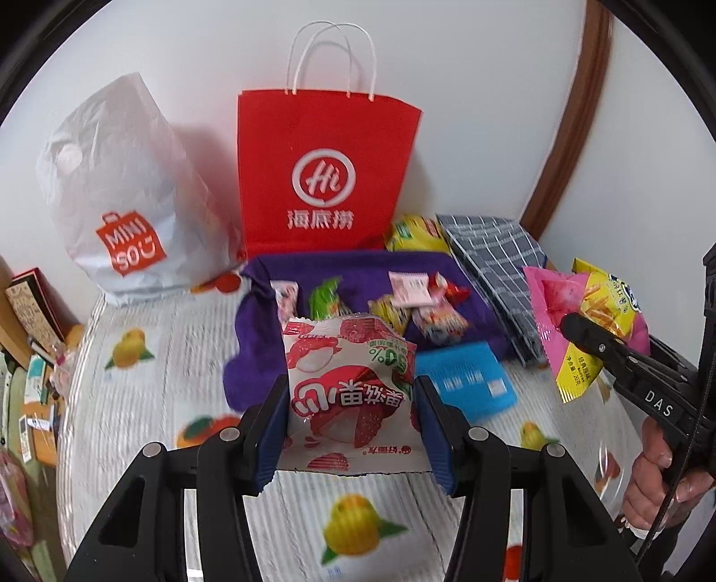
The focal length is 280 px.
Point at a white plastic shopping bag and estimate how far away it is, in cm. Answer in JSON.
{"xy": [135, 215], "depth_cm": 23.7}
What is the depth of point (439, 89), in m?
0.343
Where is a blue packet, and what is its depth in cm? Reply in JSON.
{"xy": [468, 376], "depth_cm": 26.2}
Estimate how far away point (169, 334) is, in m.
0.308
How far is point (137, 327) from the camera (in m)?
0.303
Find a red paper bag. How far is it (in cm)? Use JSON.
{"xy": [321, 158], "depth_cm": 31.2}
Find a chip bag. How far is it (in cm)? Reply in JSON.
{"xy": [351, 415], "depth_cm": 9.9}
